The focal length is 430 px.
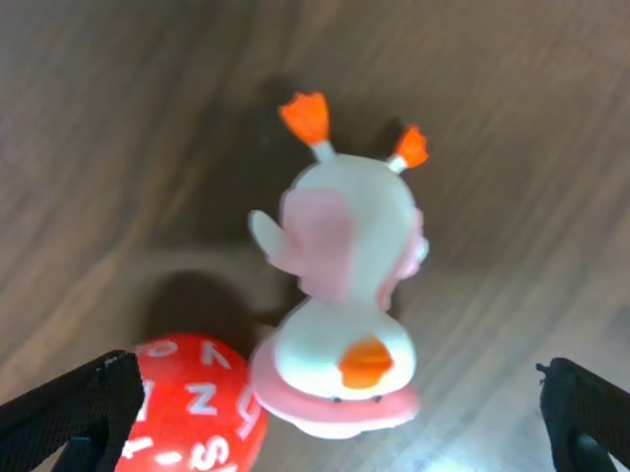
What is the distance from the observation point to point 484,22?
18.9 cm

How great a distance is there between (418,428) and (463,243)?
0.083 meters

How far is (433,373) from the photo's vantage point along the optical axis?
0.184m

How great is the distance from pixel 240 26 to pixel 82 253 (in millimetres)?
138

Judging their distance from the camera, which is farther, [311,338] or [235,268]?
[235,268]

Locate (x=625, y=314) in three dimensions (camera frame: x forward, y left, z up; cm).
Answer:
(17.1, -13.1, -3.3)

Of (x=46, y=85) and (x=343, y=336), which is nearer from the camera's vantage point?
(x=343, y=336)

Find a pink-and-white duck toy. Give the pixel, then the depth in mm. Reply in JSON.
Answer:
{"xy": [340, 274], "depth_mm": 146}

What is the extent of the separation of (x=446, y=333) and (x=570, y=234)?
68mm

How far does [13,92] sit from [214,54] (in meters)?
0.112

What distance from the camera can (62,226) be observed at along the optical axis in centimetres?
22.0

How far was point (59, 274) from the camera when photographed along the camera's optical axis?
0.219 m

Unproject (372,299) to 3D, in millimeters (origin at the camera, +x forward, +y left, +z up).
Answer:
(148, -20, -22)

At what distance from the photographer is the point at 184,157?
0.211m

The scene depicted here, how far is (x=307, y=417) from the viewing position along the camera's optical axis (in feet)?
0.492

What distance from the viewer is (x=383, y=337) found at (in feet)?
0.484

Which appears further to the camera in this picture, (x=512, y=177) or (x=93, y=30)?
(x=93, y=30)

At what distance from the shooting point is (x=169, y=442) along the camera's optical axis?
13.8 cm

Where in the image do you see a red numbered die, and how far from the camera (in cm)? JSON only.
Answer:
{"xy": [189, 407], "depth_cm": 14.3}
